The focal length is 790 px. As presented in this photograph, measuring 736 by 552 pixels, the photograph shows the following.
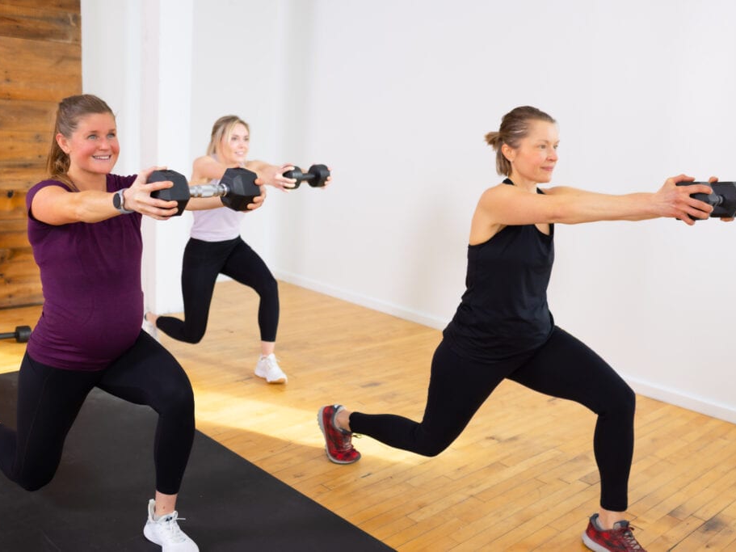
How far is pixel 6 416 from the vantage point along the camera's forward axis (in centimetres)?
289

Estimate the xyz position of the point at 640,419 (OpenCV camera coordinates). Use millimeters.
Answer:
(1160, 610, 3380)

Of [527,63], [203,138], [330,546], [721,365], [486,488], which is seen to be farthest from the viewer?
[203,138]

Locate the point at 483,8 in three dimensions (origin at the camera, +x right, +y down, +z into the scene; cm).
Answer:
(61, -142, 420)

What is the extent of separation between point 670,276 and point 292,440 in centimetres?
184

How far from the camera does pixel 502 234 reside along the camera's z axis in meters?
2.13

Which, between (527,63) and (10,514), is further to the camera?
(527,63)

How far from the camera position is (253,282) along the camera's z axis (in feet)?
11.5

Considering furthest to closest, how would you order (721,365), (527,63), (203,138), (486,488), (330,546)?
(203,138) > (527,63) > (721,365) > (486,488) > (330,546)

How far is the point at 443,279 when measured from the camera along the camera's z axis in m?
4.57

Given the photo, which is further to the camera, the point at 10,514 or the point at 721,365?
the point at 721,365

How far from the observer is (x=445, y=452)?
289cm

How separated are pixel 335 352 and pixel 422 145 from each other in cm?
137

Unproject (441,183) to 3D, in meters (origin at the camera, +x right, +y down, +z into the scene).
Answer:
(0.42, -0.53, 4.50)

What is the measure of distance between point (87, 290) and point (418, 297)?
2.98 meters

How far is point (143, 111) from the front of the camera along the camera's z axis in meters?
4.22

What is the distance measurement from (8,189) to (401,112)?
2288 millimetres

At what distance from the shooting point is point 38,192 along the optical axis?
1.85 m

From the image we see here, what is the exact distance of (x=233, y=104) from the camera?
17.5 ft

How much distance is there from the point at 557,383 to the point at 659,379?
1.68 metres

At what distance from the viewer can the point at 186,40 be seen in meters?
4.14

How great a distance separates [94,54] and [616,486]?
3.92 m

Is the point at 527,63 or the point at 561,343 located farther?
the point at 527,63
